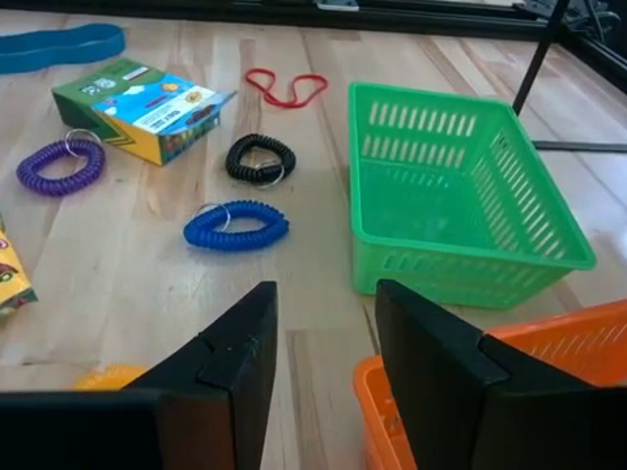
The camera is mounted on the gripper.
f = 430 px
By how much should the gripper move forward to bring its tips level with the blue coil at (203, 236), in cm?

13.0 cm

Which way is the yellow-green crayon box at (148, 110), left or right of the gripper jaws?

left

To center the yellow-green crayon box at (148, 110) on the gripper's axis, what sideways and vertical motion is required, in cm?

left 11.5 cm, up 3.2 cm

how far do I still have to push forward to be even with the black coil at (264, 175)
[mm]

189 mm

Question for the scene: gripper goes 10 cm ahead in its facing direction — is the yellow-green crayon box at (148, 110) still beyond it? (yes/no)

yes

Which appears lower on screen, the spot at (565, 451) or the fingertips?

the spot at (565, 451)

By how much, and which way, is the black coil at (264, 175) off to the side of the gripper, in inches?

left 1.3 in

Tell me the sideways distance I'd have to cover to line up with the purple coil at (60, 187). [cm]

left 15.8 cm

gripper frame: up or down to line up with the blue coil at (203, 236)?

down

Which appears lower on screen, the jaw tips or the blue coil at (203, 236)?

the jaw tips

